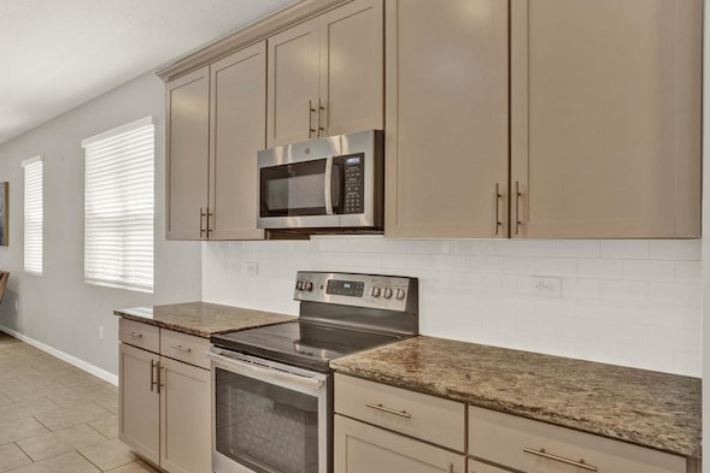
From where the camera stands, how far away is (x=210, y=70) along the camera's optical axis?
2.81 metres

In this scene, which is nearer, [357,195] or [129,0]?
[357,195]

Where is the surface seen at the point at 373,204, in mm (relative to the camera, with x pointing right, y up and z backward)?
(73, 132, -1979)

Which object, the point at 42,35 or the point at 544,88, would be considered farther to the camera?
the point at 42,35

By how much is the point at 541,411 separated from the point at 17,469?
3.01 m

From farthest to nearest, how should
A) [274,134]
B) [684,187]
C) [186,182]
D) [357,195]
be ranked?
[186,182] → [274,134] → [357,195] → [684,187]

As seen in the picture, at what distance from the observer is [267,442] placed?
206cm

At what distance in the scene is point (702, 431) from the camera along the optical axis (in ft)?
3.59

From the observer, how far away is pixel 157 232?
382 cm

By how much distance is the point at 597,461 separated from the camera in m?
1.21

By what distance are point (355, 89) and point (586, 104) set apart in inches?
37.6

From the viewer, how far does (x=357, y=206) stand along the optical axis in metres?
2.03

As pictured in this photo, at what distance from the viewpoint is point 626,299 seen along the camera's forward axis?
1705 millimetres

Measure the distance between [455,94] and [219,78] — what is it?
1546mm

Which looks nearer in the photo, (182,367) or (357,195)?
(357,195)

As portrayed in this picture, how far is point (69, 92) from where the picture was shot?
4.38 meters

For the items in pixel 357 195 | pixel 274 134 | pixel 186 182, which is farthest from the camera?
pixel 186 182

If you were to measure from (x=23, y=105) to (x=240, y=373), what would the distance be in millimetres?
4382

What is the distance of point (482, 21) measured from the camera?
1.70m

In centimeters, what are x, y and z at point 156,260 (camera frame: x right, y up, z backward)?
(-158, -19, -382)

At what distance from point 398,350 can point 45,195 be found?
5.34 m

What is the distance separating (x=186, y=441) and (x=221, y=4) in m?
2.39

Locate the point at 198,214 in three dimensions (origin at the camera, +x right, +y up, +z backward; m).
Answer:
(-0.93, 0.13, -2.87)
